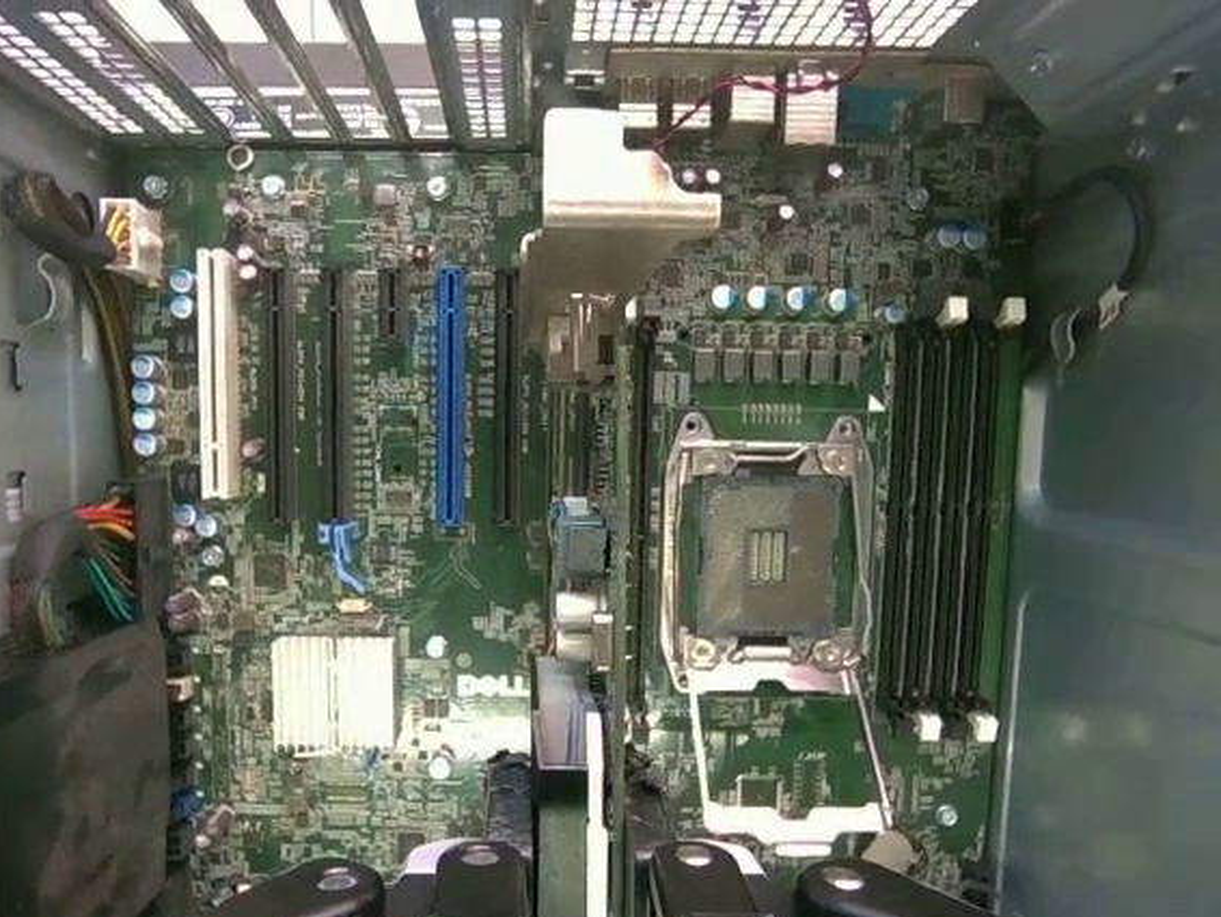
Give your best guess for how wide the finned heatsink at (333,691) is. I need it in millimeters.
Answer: 45 millimeters
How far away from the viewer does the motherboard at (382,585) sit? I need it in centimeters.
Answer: 31.3 centimeters
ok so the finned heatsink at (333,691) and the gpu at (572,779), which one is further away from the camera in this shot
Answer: The finned heatsink
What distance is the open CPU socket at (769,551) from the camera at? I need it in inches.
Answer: 12.2 inches
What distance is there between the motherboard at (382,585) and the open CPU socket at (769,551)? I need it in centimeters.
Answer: 14.2 centimeters
